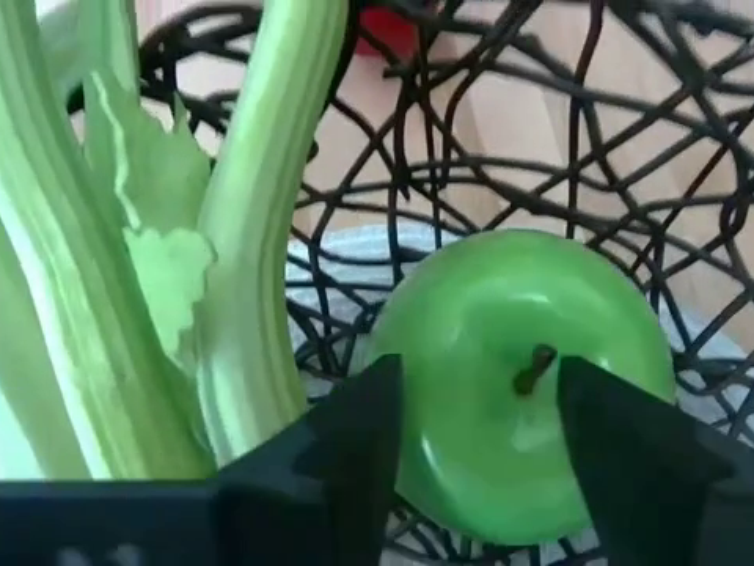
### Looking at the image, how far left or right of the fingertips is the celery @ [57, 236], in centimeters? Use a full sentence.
I need to move sideways to line up with the celery @ [57, 236], and the move is 7.3cm left.

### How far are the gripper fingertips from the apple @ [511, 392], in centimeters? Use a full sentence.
The distance from the fingertips to the apple @ [511, 392] is 0.9cm.

